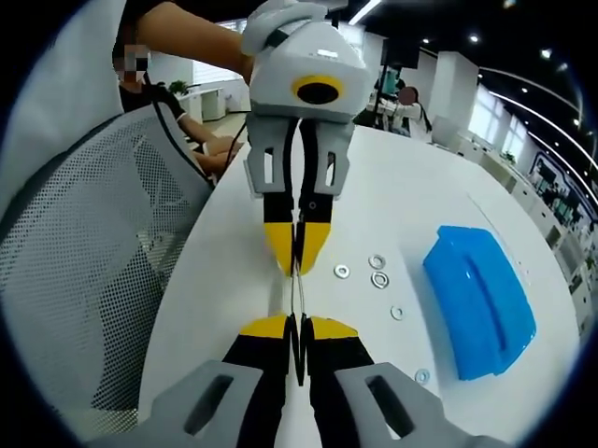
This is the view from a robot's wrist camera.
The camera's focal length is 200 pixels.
Using depth, how far is point (173, 194) from point (260, 215)?
=> 4.6 in
depth of point (179, 96)
=> 94.6 in
I'm trying to tell which is farther from the camera, point (342, 104) or point (260, 215).
=> point (260, 215)
